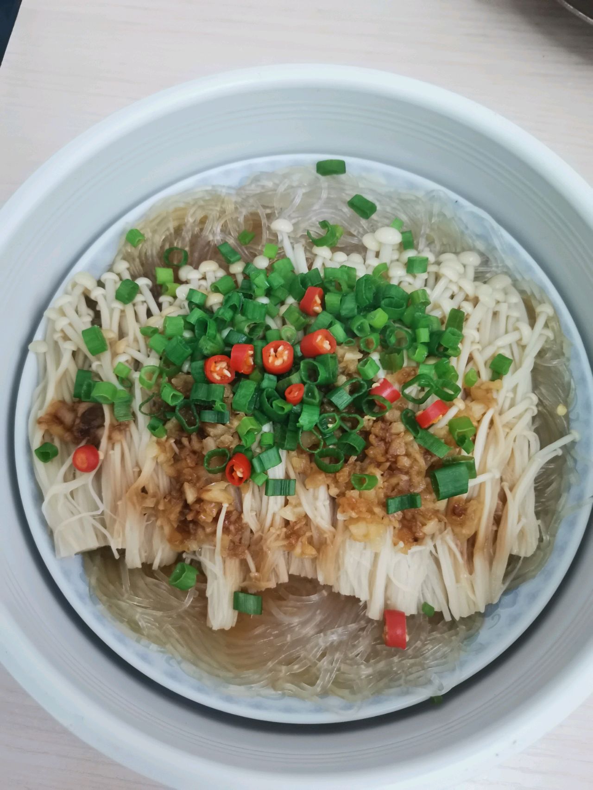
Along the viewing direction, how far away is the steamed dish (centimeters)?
Somewhere near 22.4 centimeters.
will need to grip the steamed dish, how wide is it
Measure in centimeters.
Close to 19.5 centimeters.
